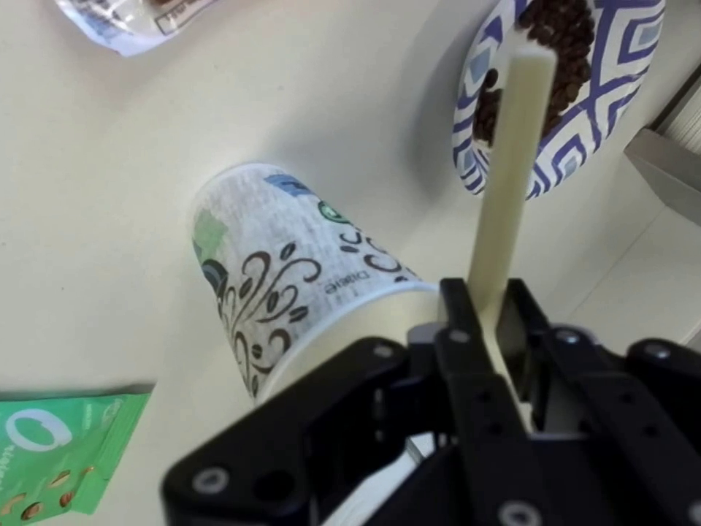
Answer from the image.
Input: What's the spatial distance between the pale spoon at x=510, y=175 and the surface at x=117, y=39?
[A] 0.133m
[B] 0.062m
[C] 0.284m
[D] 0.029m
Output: A
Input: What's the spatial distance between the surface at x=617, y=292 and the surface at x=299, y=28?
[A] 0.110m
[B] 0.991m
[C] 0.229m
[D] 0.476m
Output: D
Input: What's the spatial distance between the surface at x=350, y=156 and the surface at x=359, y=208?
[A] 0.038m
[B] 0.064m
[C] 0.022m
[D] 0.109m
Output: A
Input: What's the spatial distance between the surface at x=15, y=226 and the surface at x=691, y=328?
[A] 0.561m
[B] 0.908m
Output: A
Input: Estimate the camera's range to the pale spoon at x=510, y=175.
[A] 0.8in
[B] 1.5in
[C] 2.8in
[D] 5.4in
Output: D
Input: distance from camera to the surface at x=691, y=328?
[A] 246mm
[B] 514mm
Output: B
